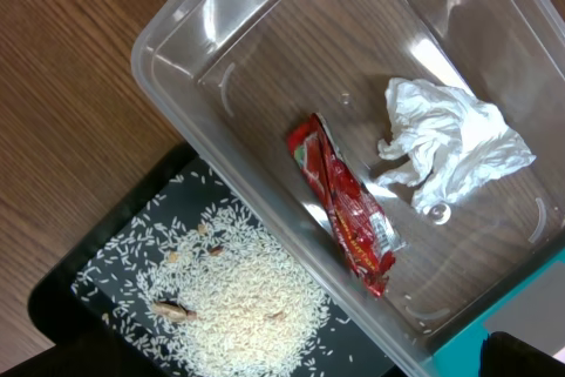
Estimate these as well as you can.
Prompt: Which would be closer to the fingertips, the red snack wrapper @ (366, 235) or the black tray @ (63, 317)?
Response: red snack wrapper

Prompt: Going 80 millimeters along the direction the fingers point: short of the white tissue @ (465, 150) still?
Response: yes

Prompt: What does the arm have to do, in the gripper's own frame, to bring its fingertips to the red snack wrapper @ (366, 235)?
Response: right by 48 millimeters / down by 68 millimeters / forward by 177 millimeters

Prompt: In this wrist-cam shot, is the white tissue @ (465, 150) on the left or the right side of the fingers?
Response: right

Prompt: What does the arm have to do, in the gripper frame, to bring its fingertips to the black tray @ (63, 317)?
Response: left by 186 millimeters / down by 131 millimeters / forward by 157 millimeters

